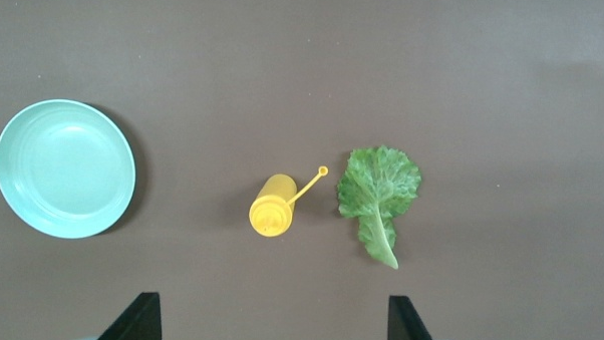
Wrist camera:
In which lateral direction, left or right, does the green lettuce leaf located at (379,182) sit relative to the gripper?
right
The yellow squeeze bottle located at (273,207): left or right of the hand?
left
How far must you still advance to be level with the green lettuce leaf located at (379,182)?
0.383 meters
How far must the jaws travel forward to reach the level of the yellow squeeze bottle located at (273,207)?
0.254 meters
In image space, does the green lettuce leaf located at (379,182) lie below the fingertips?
no
